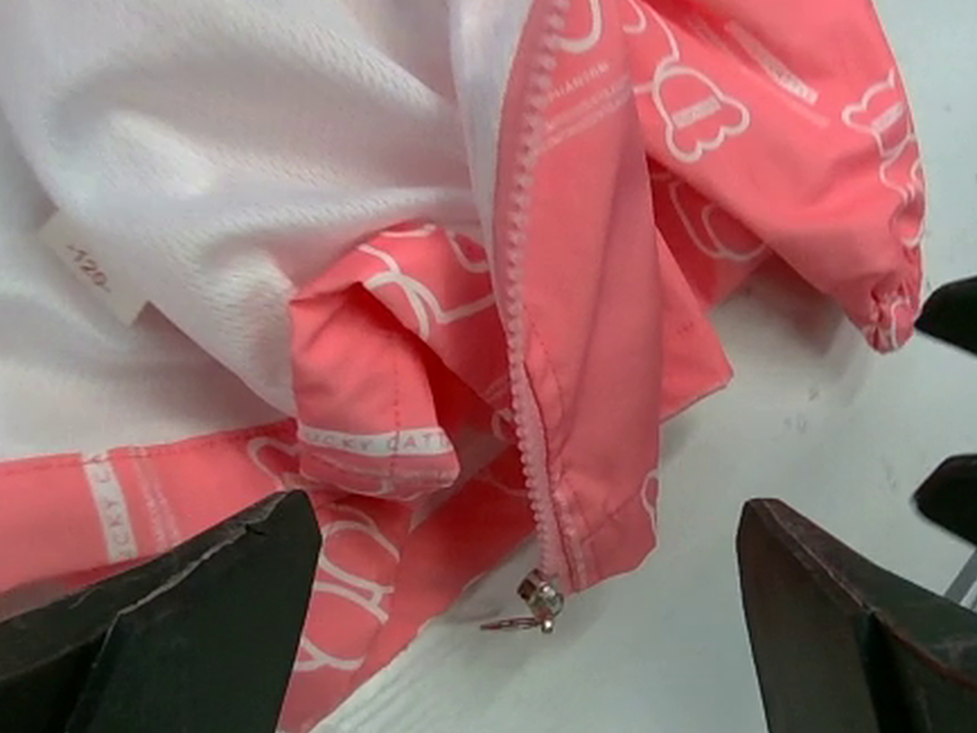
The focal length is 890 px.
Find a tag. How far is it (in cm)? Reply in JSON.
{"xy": [62, 233], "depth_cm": 17.2}
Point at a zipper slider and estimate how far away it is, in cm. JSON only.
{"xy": [542, 610], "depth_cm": 26.1}
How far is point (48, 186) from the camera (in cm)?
15.9
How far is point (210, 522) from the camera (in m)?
0.187
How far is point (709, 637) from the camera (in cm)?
29.6
